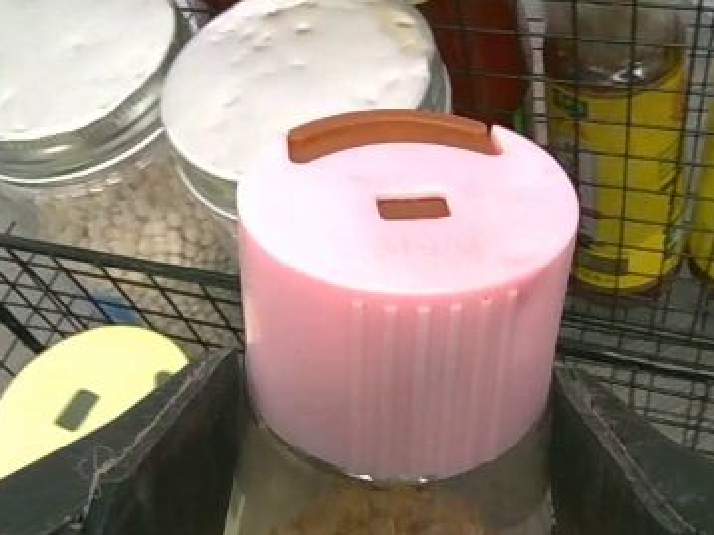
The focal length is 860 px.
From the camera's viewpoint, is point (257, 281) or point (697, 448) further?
point (697, 448)

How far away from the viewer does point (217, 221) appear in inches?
7.09

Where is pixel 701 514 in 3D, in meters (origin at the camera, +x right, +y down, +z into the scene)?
(0.033, 0.024, 0.080)

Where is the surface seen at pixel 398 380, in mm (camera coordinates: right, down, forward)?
(5, 14, 103)

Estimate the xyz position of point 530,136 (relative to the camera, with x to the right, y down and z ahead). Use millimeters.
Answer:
(52, -39, 253)

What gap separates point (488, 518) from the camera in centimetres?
12.0

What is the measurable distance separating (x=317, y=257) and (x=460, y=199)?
2.2 cm

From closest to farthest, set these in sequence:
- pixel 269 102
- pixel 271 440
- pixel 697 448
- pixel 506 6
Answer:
pixel 271 440 → pixel 269 102 → pixel 506 6 → pixel 697 448

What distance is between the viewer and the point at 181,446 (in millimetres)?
113

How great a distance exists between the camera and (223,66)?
0.180 metres

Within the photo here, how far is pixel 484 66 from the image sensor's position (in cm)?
22.6

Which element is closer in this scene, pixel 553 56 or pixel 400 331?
pixel 400 331

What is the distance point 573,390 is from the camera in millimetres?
127

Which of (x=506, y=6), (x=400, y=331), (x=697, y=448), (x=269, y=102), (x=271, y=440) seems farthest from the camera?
(x=697, y=448)

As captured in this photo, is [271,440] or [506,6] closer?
[271,440]

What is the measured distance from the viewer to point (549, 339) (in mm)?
111

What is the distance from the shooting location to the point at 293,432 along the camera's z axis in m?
0.114

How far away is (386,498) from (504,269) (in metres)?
0.037

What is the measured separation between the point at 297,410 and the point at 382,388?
0.55 inches

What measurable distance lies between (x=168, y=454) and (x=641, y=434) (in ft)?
0.194

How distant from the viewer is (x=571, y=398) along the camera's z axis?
0.406 ft

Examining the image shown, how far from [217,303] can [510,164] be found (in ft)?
0.327

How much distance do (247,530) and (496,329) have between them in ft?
0.178
